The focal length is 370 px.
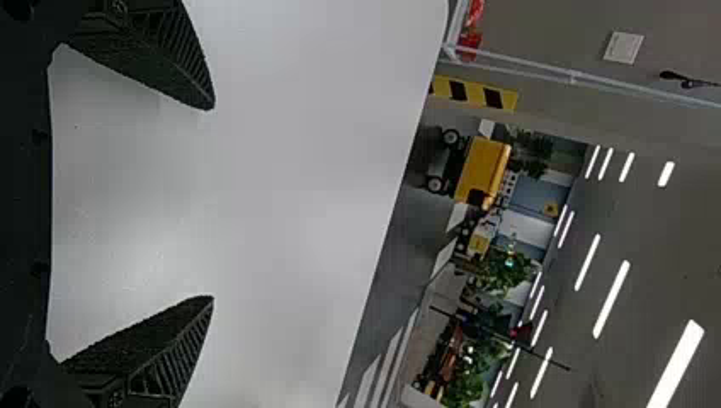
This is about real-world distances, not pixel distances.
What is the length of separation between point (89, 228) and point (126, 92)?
6.2 centimetres

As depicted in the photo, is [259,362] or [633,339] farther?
[633,339]

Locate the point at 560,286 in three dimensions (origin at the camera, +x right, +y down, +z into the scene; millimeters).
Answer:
(4830, 2033, 8859)

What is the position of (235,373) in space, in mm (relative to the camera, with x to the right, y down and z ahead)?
(-105, 144, 308)

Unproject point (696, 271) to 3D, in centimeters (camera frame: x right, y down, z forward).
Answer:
(326.9, 66.9, 355.3)

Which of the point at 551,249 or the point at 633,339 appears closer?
the point at 633,339

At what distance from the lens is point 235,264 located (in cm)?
26.2

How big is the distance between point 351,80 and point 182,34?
0.19 meters

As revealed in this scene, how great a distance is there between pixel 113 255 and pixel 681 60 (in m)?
2.15

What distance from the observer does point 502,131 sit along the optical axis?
7798 millimetres

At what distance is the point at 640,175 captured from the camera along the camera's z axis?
20.537ft

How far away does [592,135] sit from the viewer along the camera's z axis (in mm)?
1941

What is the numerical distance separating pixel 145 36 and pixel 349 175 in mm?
265

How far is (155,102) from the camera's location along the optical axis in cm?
16.9

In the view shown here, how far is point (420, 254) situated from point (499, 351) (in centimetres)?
594.3

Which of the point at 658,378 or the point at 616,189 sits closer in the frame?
the point at 658,378

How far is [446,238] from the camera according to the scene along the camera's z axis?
6.85 meters

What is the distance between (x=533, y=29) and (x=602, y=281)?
19.050 ft

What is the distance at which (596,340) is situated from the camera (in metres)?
5.41

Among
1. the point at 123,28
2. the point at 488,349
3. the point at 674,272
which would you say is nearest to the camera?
the point at 123,28

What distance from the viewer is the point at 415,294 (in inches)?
226.98

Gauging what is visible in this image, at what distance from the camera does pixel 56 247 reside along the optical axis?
15.1 centimetres

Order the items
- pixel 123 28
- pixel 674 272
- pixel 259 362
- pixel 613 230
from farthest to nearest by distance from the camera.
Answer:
1. pixel 613 230
2. pixel 674 272
3. pixel 259 362
4. pixel 123 28
